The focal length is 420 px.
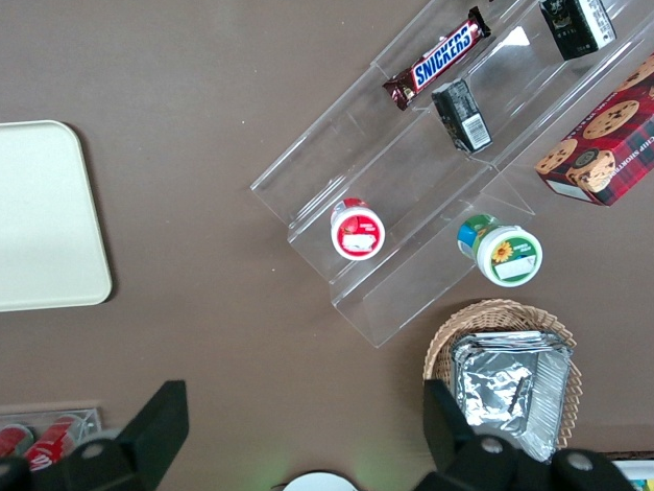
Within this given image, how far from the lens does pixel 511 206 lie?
1.812 ft

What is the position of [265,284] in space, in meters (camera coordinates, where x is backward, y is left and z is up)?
(-0.614, 0.091, -0.058)

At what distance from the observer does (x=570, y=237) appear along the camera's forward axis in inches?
23.82

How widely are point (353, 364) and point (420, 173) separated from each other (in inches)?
12.28

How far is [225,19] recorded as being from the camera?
1.678 ft

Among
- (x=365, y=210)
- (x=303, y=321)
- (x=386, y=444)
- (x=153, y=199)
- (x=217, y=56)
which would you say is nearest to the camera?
(x=365, y=210)

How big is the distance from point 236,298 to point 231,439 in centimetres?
25.2

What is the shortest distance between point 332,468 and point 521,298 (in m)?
0.42

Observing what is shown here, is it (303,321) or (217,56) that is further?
(303,321)

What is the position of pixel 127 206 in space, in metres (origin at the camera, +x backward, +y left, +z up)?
(-0.579, 0.275, 0.054)

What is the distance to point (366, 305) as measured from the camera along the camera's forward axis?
60.4 centimetres

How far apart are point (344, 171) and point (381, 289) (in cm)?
17.3

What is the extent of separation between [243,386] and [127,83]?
46.5 cm

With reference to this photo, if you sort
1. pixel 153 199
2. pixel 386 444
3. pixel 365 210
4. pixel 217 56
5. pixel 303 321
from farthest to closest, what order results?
1. pixel 386 444
2. pixel 303 321
3. pixel 153 199
4. pixel 217 56
5. pixel 365 210

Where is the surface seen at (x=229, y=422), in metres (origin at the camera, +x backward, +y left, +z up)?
(-0.683, 0.158, -0.288)

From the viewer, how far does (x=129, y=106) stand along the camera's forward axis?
0.54 meters

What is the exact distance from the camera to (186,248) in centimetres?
59.6

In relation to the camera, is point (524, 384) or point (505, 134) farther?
point (524, 384)

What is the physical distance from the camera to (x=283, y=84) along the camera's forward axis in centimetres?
53.5

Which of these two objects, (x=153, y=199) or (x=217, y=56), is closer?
(x=217, y=56)

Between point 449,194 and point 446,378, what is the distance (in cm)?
28.4

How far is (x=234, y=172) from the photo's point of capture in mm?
567

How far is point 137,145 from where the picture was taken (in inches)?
21.79
